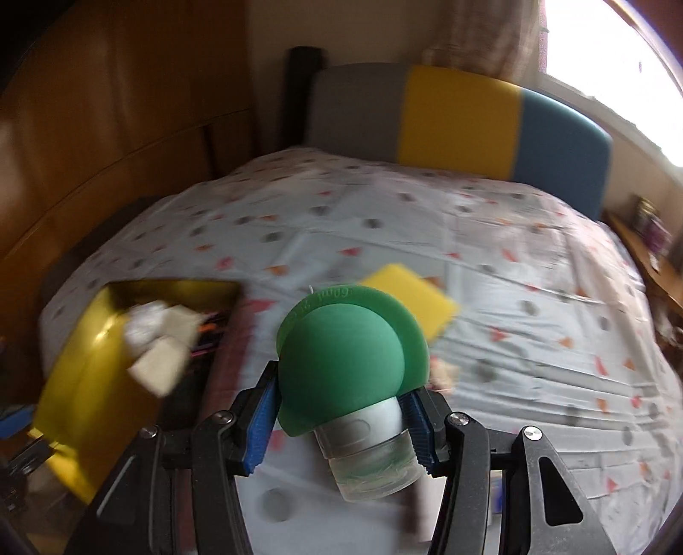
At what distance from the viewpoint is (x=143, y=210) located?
0.613 metres

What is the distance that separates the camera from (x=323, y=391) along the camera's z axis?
0.093 meters

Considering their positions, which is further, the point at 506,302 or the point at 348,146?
the point at 348,146

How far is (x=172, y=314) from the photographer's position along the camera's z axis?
0.258 meters

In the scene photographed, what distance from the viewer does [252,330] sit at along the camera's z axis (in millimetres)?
287

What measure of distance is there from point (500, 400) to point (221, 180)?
0.865 m

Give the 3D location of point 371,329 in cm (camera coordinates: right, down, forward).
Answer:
(1.2, 1.2, 10.1)

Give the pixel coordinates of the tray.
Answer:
(81, 363)

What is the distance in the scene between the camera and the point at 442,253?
1.321 ft

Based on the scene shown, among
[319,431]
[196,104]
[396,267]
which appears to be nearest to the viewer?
[319,431]

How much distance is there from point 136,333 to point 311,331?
25.5 cm

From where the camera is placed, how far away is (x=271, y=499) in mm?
165

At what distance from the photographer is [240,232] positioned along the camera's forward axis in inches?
17.25

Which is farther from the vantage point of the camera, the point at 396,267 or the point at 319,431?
the point at 396,267

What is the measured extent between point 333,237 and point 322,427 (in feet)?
1.177

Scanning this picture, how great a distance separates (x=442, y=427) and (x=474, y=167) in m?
0.859

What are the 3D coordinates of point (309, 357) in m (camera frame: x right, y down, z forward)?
(-0.011, 0.023, 0.097)

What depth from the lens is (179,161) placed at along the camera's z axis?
88.4 cm
